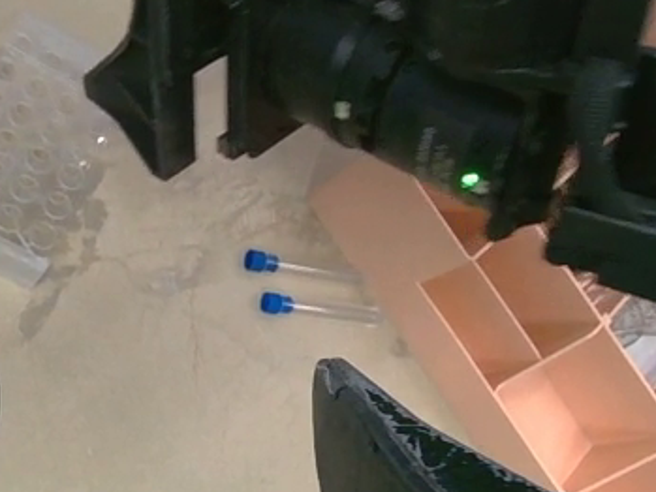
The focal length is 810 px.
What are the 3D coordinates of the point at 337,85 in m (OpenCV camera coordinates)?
(0.002, -0.058, 0.298)

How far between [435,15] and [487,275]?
0.308m

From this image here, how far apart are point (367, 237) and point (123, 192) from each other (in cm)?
15.5

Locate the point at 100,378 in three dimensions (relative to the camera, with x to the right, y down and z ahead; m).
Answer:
(-0.122, 0.071, 0.419)

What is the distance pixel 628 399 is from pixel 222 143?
0.319m

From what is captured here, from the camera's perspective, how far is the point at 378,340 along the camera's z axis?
20.87 inches

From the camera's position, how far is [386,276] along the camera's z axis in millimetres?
521

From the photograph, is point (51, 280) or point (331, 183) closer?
point (51, 280)

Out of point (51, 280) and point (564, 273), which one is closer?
point (51, 280)

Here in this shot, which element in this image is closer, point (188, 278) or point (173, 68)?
point (173, 68)

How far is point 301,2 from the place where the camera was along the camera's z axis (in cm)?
30.2

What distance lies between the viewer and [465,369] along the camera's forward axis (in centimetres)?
51.4

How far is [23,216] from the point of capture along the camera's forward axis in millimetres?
421

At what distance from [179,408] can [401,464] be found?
1.183 ft

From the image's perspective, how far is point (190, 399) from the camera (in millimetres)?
444

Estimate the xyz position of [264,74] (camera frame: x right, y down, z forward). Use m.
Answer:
(-0.026, -0.068, 0.318)

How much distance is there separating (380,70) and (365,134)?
2.5 cm

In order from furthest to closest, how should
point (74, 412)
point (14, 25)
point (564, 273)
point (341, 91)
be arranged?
point (564, 273)
point (14, 25)
point (74, 412)
point (341, 91)

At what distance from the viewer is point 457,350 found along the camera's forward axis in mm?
512

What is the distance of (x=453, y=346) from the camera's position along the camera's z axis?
1.677 ft

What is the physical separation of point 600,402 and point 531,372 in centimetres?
5.9

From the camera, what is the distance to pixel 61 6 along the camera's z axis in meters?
0.480

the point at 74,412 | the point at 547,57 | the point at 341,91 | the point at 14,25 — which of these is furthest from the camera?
the point at 14,25
